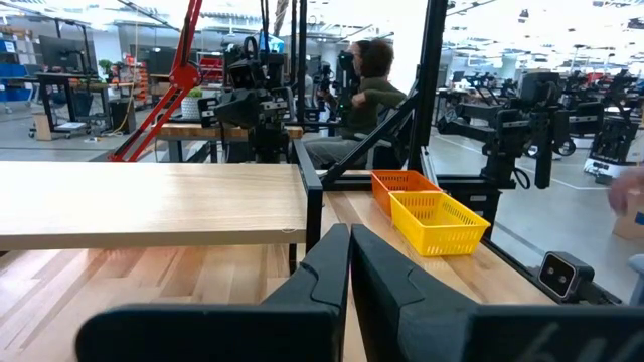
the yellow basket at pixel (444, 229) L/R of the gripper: right
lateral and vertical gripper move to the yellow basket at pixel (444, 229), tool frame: 16.8 cm right, 17.5 cm down
